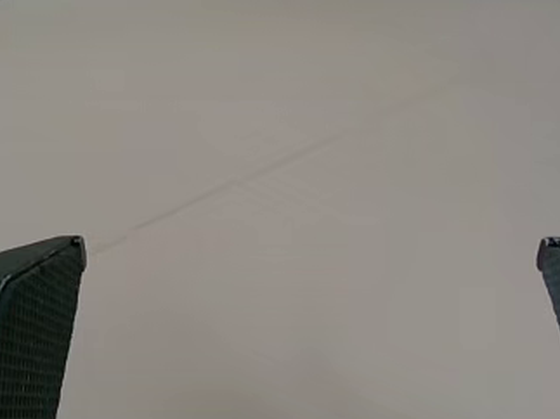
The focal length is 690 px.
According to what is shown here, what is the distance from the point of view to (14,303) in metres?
0.07

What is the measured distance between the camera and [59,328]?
9.0cm

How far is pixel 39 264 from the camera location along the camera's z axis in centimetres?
8.4

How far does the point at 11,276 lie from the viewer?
7.6 centimetres

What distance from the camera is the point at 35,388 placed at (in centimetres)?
8.0
